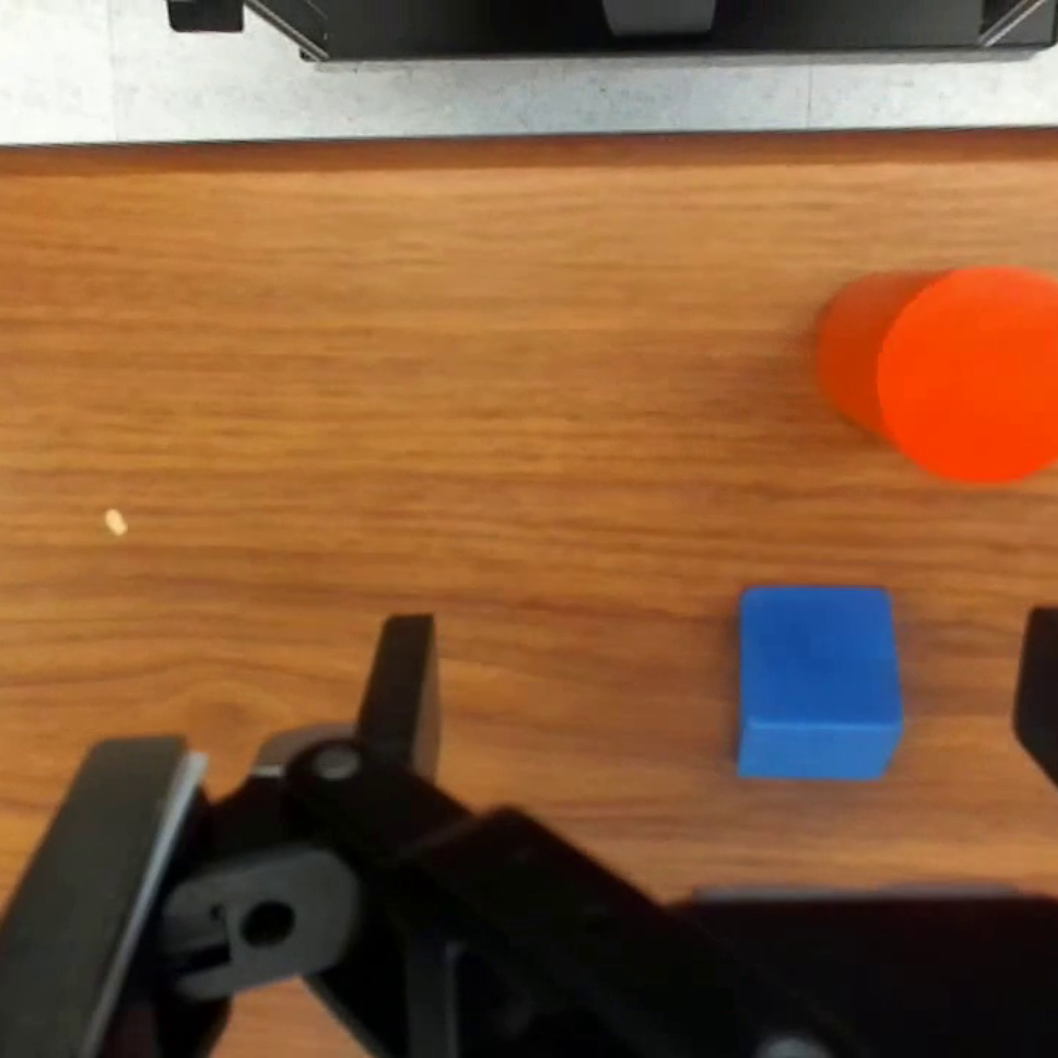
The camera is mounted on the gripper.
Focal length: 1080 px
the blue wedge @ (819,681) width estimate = 0.030 m.
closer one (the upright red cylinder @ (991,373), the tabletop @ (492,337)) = The upright red cylinder.
